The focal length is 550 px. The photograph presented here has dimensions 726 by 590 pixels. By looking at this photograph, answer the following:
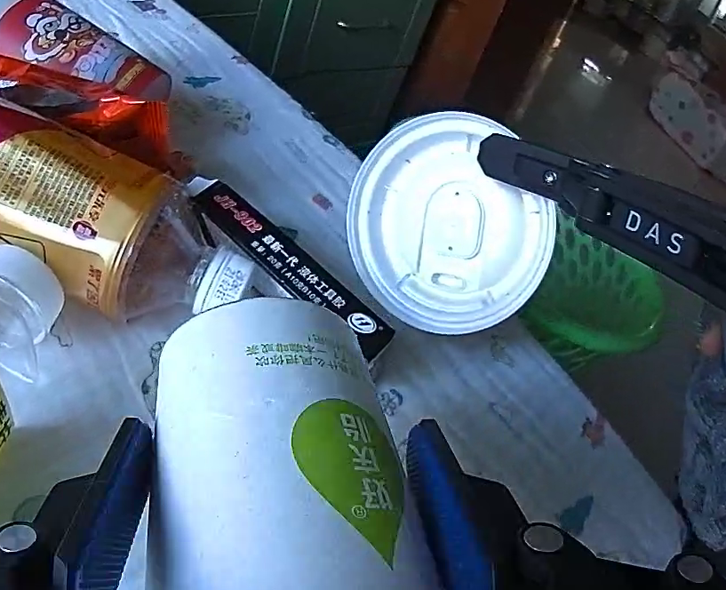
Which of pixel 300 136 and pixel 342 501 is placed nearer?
pixel 342 501

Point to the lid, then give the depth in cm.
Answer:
[442, 233], 22.7 cm

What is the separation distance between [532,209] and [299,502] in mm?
167

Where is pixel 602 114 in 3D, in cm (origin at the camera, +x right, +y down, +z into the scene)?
(153.7, -110.9, 308.6)

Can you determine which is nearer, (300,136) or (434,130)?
(434,130)

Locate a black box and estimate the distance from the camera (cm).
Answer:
(285,259), 23.0 cm

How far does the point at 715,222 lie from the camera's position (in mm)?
133

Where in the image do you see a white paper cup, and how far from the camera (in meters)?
(267, 500), 0.087 meters

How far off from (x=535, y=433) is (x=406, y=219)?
0.132m

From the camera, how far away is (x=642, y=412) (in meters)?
1.500

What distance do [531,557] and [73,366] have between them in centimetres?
20.0

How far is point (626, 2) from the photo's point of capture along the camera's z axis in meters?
4.654

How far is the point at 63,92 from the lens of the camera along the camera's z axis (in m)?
0.208

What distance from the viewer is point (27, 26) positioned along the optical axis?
9.55 inches

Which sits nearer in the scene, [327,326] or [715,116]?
[327,326]

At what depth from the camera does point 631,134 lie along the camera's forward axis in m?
3.045

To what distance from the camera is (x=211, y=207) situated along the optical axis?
239 mm

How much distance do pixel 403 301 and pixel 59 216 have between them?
0.480 feet

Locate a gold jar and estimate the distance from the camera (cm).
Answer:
[64, 214], 18.5 cm

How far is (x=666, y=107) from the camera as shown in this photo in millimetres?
3369

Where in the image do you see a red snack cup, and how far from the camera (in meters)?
(64, 45), 0.251 meters

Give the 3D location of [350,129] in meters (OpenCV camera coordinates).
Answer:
(-0.023, -0.383, 1.234)
